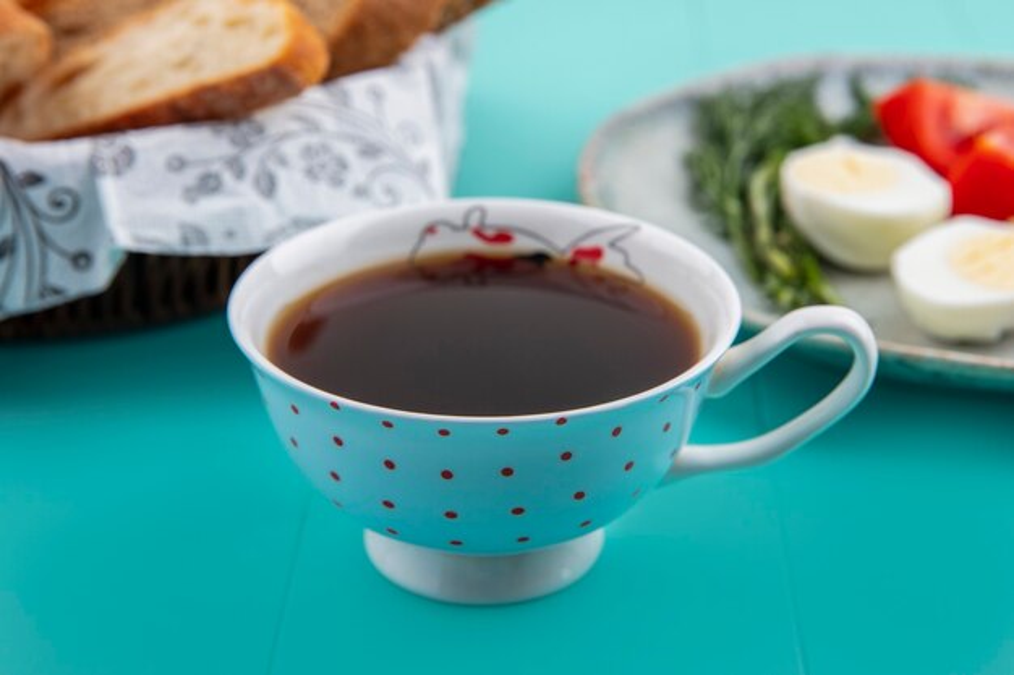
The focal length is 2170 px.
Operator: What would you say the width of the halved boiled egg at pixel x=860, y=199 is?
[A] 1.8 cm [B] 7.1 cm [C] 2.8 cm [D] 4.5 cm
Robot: D
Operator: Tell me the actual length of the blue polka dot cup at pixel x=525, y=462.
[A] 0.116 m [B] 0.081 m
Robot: A
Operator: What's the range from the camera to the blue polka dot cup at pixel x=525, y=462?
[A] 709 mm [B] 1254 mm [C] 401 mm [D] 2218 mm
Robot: C
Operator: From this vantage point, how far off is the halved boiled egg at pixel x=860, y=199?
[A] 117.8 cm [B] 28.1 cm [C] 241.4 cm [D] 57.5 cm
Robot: D
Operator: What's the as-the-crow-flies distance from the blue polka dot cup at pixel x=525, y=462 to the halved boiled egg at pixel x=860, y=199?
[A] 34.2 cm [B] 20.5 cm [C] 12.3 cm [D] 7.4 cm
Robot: B
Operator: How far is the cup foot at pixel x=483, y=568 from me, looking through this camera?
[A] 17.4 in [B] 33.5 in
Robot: A
